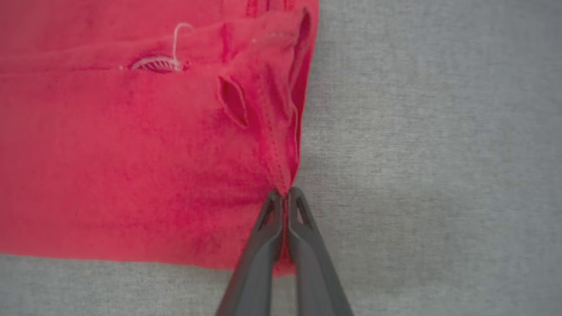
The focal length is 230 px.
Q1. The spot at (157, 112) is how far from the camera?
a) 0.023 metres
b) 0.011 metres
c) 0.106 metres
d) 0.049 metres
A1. c) 0.106 metres

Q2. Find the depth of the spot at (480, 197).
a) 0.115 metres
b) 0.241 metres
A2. a) 0.115 metres

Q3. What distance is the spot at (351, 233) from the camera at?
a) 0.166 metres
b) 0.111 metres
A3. b) 0.111 metres

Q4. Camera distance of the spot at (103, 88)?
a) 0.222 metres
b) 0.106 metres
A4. b) 0.106 metres

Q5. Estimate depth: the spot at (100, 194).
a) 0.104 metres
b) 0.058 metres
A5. a) 0.104 metres

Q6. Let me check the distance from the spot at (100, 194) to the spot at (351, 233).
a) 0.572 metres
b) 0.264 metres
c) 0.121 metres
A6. c) 0.121 metres

